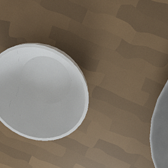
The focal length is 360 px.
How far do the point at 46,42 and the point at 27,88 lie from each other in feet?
0.189

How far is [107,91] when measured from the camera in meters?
0.380

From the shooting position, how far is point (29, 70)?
38.1 cm

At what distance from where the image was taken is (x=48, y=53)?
0.365 m

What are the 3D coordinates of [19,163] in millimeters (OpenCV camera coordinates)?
(-79, 98, 444)

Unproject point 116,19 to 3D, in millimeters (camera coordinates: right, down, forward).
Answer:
(31, -62, 345)

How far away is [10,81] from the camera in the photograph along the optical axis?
0.383m

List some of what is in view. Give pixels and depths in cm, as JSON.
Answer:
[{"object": "bowl", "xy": [37, 91], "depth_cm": 39.1}]

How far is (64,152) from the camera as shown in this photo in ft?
1.389

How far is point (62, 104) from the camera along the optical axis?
0.388 meters

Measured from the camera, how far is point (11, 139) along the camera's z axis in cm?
43.0

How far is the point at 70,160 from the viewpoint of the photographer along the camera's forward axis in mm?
427
